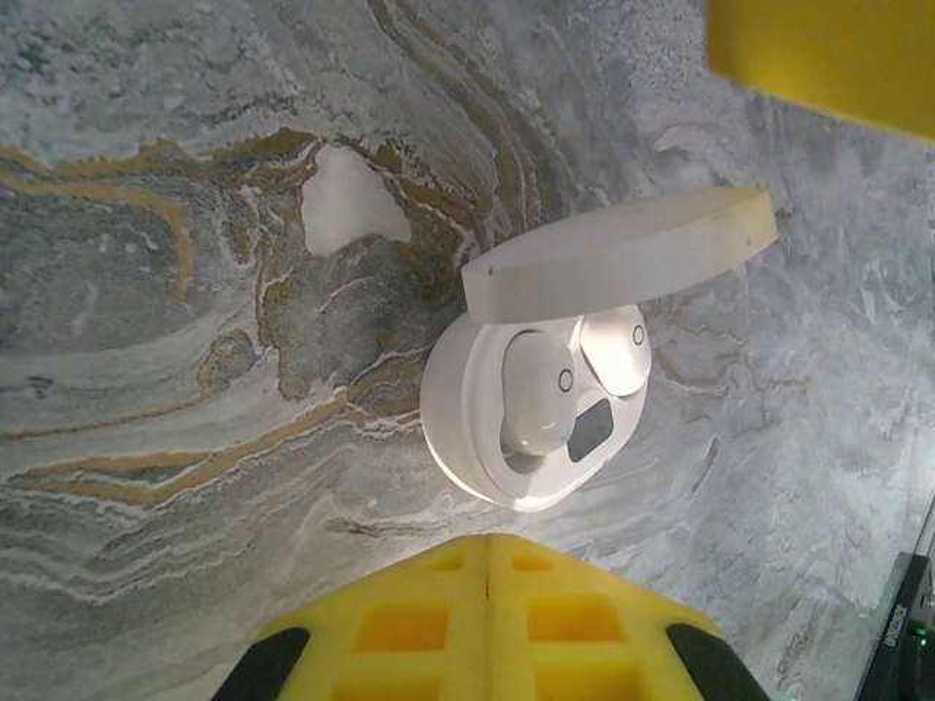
<question>how long is the earbud at (541, 383)
I need it in cm.</question>
<answer>Roughly 2.1 centimetres.</answer>
<question>Say which is more distant from the camera: the white charging case or the earbud at (541, 383).</question>
<answer>The earbud.</answer>
<question>How distant is the earbud at (541, 383) from the white charging case at (582, 269) in cm?</question>
<answer>Roughly 2.8 centimetres.</answer>
